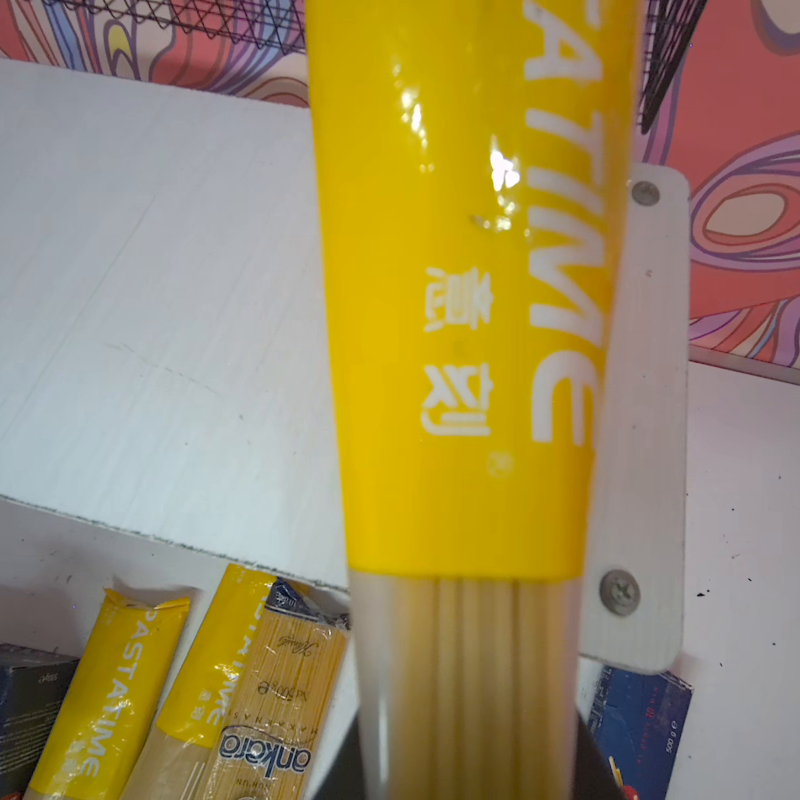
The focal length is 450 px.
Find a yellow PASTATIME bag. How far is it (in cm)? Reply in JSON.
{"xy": [117, 687], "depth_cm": 40.8}
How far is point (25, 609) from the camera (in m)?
0.458
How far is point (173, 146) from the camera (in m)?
0.218
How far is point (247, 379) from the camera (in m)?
0.170
